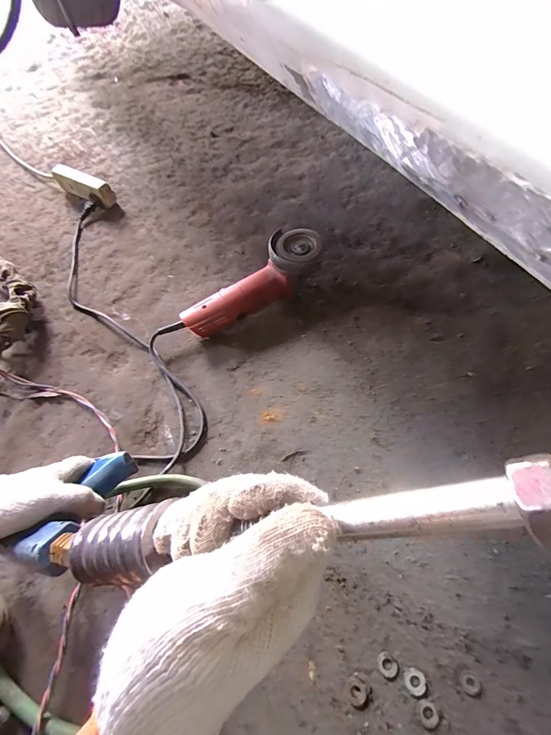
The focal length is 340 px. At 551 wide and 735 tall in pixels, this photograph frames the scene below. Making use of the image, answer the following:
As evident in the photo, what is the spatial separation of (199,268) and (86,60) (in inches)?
38.80

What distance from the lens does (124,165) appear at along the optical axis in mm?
848

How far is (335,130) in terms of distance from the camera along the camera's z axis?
0.876 meters

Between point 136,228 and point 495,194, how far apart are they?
0.780m

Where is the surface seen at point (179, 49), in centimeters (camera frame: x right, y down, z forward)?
(-28.5, -94.6, 101.0)

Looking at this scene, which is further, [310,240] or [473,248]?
[473,248]

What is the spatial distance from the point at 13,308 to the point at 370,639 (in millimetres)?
750

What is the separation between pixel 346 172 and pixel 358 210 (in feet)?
0.419

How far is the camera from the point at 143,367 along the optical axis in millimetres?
605

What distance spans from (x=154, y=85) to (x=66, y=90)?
0.274 metres

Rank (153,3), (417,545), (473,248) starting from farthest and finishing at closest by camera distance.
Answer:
1. (153,3)
2. (473,248)
3. (417,545)

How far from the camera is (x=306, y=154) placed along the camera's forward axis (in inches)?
33.37

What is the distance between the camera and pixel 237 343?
2.067 ft

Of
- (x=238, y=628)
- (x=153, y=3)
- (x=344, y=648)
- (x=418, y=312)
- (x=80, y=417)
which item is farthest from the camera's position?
(x=153, y=3)

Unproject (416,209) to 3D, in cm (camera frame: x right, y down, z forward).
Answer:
(31.6, -35.4, 76.0)

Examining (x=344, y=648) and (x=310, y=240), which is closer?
(x=344, y=648)

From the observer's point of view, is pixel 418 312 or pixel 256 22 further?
pixel 418 312

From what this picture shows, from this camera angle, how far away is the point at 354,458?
0.520 meters

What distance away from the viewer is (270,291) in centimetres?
60.5

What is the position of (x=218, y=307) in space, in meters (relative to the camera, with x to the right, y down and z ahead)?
(-0.099, -0.105, 0.594)

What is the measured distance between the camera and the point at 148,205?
784 millimetres

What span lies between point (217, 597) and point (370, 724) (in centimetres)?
43.2

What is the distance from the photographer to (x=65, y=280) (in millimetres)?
720
